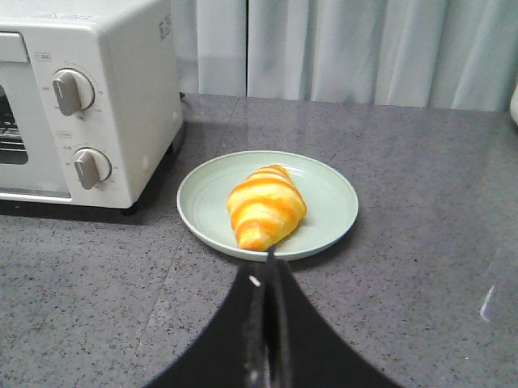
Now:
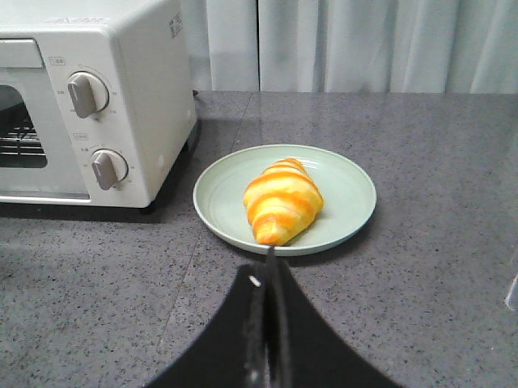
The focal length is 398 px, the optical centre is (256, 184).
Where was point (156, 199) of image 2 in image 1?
[139, 200]
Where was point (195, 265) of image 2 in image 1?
[176, 268]
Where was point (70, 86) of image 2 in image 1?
[55, 82]
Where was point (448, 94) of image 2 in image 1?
[431, 108]
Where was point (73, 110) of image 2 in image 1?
[57, 107]
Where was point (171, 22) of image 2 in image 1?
[161, 23]
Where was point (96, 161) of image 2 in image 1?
[79, 159]
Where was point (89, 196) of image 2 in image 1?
[70, 195]
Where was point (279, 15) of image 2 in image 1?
[269, 23]
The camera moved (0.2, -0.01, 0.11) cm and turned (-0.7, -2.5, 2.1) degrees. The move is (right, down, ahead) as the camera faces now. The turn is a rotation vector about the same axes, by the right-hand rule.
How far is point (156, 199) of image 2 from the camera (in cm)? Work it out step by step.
Match in image 1: (139, 200)
Lens distortion: small
Corrected for the turn = (139, 200) rotated by (0.7, 2.5, -2.1) degrees = (158, 199)
Disparity in x = 158 - 156 = 2 px, too small to triangulate
Depth by eye ≈ 46.9 cm
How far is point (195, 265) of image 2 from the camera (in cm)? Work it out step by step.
Match in image 1: (176, 268)
Lens distortion: small
Corrected for the turn = (176, 268) rotated by (0.7, 2.5, -2.1) degrees = (197, 265)
Disparity in x = 197 - 195 = 2 px, too small to triangulate
Depth by eye ≈ 37.8 cm
